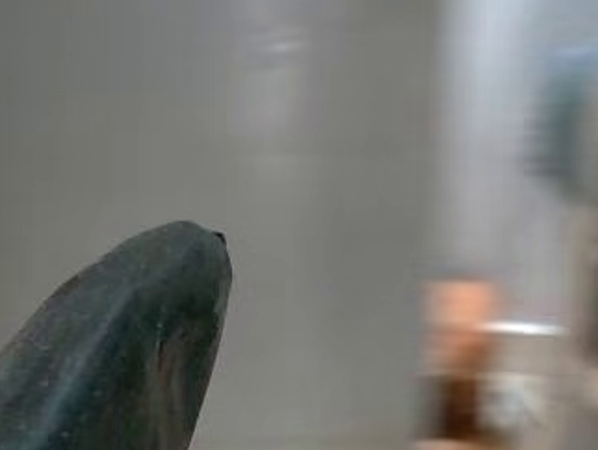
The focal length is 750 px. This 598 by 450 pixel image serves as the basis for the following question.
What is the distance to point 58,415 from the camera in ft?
0.209

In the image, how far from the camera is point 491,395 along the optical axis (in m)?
0.900

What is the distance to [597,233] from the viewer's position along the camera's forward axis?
0.616 metres

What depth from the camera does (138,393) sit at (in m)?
0.075

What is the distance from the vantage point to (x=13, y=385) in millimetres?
66

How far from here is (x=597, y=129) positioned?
537 millimetres

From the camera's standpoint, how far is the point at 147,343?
0.077 m

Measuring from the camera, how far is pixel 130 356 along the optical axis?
0.241ft
